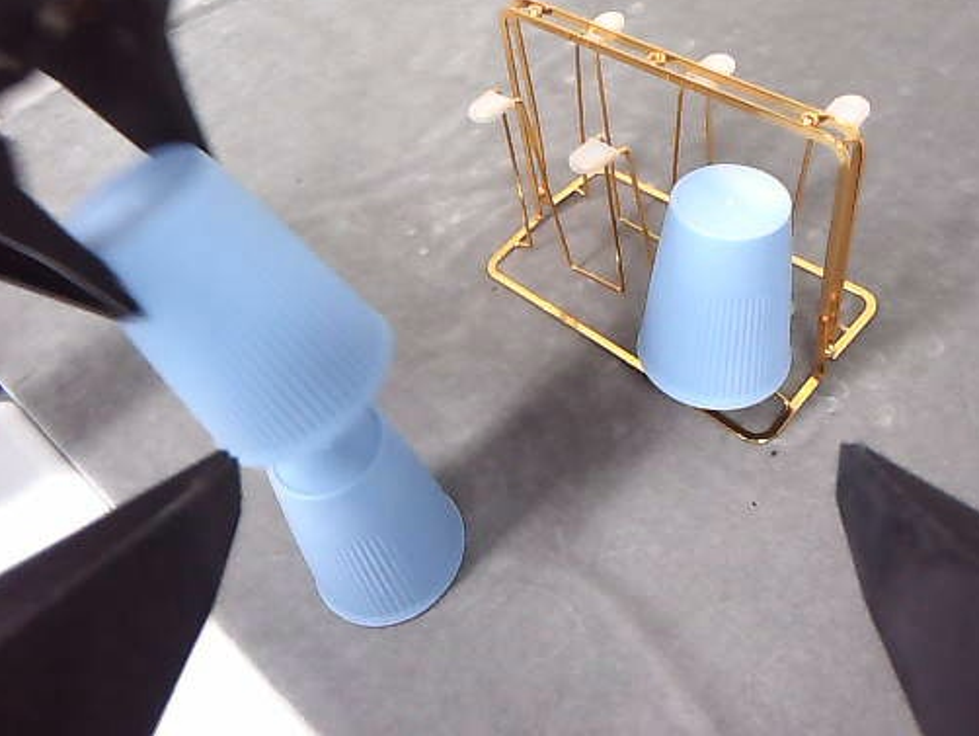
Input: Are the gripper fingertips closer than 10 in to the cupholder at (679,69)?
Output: No
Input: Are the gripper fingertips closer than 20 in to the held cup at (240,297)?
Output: Yes
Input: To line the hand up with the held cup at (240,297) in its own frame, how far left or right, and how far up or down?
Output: Left: 3.9 in / down: 1.7 in
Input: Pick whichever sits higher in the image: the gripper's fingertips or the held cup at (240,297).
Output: The held cup at (240,297)
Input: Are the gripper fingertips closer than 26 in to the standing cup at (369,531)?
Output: Yes
